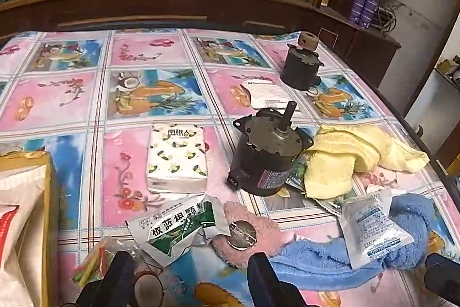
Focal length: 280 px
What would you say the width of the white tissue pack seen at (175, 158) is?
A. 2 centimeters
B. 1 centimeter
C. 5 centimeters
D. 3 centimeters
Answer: C
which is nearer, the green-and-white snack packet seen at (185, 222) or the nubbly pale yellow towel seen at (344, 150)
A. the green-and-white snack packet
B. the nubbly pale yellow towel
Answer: A
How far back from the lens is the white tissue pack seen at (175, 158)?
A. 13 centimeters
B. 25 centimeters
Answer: B
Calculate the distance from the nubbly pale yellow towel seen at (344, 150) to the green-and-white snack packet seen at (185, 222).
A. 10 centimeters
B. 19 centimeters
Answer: B
